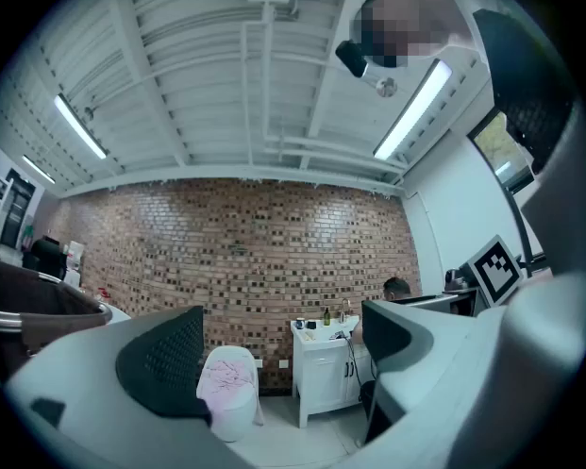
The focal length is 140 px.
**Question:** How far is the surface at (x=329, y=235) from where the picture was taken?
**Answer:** 64in

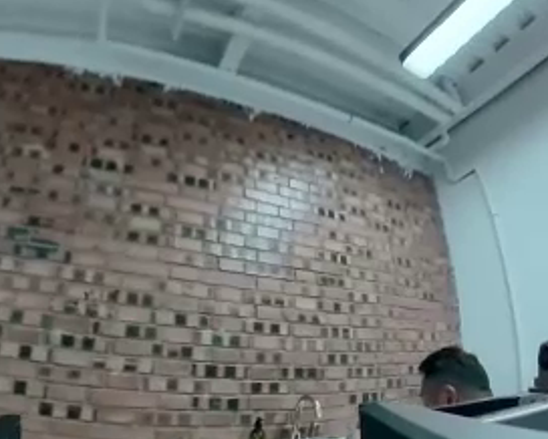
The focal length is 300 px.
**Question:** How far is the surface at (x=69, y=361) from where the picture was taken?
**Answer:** 31in

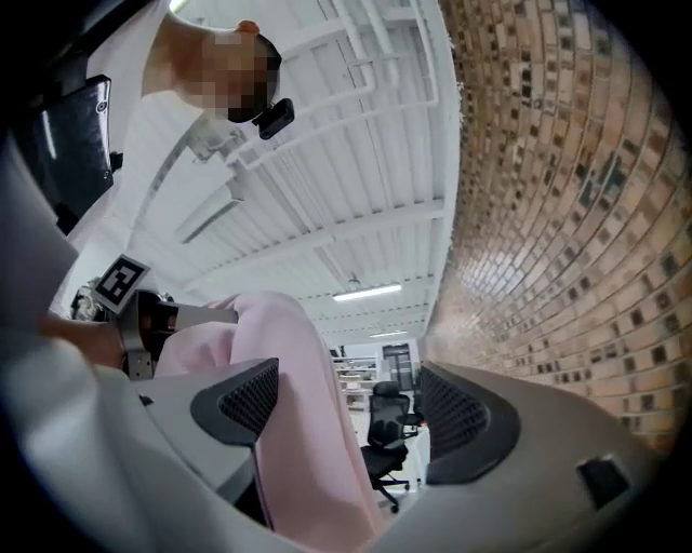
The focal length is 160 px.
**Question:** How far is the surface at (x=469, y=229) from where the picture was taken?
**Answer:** 43in

